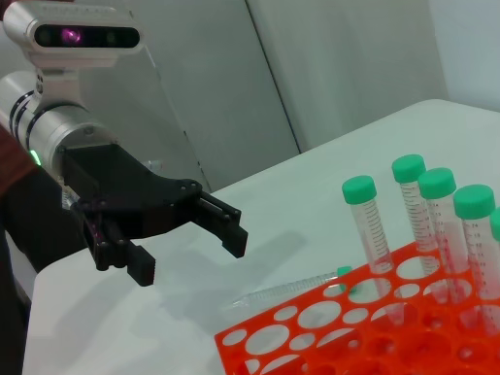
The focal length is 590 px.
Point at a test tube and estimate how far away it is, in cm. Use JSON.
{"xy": [476, 204], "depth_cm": 30.8}
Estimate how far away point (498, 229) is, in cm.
28.3
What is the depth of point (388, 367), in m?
0.332
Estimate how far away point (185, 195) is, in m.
0.414
